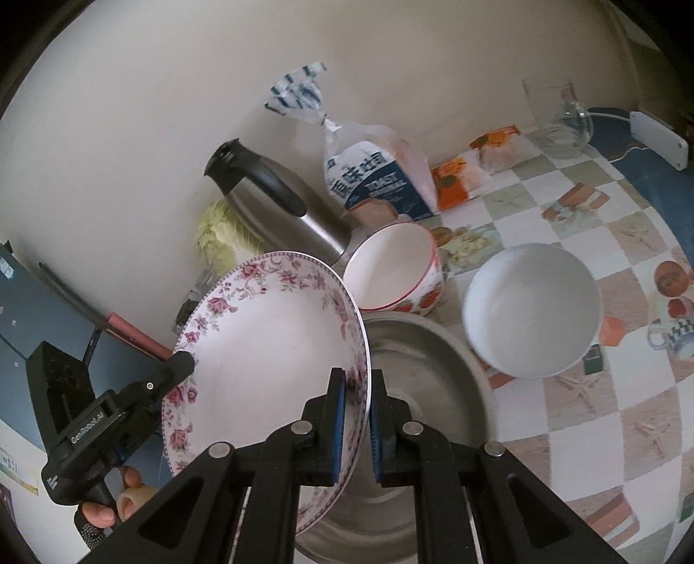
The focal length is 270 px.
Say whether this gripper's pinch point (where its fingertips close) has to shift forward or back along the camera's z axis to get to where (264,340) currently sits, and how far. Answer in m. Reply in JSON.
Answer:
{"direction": "forward", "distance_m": 0.052}

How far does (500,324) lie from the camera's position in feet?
0.660

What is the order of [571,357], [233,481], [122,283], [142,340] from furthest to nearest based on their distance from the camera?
1. [142,340]
2. [122,283]
3. [571,357]
4. [233,481]

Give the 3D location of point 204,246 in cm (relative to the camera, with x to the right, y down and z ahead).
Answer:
(-27.8, -11.1, 43.9)

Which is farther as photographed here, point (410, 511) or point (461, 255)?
point (461, 255)

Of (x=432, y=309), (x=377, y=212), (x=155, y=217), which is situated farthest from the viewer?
(x=155, y=217)

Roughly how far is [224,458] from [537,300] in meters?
0.238

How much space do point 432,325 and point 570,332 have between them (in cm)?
12.0

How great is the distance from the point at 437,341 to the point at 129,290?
4.302ft

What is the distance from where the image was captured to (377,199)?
0.352 metres

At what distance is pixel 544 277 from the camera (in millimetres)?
183

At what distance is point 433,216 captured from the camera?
361 millimetres

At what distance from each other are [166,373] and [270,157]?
1.484 feet

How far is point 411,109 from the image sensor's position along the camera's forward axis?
1.153 ft

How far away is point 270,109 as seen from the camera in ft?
1.005

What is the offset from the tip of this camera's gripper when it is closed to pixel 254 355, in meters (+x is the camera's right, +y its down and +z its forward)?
(-0.071, -0.001, 0.052)

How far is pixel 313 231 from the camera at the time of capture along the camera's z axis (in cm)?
42.4

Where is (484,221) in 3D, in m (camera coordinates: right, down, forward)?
(0.169, -0.106, 0.297)

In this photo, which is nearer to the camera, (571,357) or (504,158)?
(571,357)

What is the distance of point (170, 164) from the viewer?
1.488 ft

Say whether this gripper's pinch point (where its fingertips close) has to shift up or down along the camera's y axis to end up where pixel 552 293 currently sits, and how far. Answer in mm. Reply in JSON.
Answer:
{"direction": "up", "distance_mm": 47}

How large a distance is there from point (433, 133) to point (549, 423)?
457 mm

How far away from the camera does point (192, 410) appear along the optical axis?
0.173 metres

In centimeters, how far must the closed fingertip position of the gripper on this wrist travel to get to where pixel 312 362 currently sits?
3.4

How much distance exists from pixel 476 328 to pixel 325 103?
0.421 m

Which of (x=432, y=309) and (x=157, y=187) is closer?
(x=432, y=309)

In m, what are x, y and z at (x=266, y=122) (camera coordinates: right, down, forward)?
(-0.156, -0.337, 0.389)
